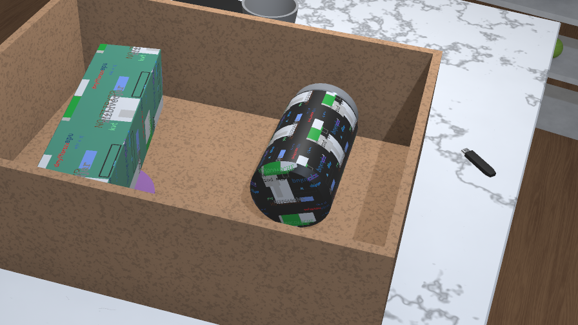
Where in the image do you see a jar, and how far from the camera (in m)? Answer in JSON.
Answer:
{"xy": [306, 157], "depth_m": 0.708}

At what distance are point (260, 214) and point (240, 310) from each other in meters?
0.140

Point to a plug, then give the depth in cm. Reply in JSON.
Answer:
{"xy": [478, 162], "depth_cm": 83.8}

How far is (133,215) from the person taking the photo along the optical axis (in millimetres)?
603

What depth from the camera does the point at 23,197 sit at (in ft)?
2.048

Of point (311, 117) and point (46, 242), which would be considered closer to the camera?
point (46, 242)

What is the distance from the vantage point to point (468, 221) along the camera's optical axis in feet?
2.535

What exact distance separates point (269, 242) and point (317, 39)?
0.963ft

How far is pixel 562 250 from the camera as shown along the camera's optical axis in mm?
1981

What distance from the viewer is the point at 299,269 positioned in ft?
1.938

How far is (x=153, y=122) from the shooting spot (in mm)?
834

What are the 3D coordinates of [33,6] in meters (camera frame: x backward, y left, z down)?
(-2.779, 0.891, -0.544)

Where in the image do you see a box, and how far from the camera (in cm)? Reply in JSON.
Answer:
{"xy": [109, 117], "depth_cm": 73.4}

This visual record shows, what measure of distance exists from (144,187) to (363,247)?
0.285m

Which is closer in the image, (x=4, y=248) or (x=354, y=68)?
(x=4, y=248)

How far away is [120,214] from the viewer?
23.86 inches

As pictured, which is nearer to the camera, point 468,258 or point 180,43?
point 468,258

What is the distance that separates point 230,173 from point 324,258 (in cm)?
24.8

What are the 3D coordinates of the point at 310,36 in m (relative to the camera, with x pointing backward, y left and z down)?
(-0.807, -0.022, -0.128)

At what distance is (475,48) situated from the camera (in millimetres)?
1036
